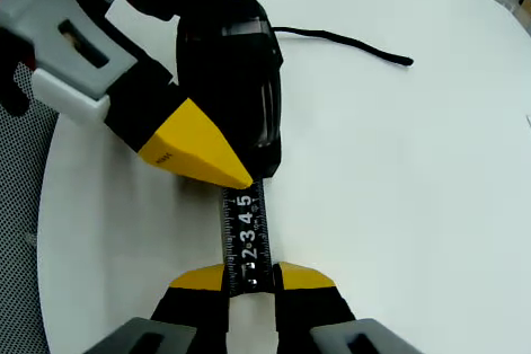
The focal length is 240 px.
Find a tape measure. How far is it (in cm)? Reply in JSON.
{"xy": [246, 246], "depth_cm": 11.5}
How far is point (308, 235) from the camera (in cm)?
13.2
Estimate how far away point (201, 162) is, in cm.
8.9
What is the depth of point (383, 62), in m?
0.186
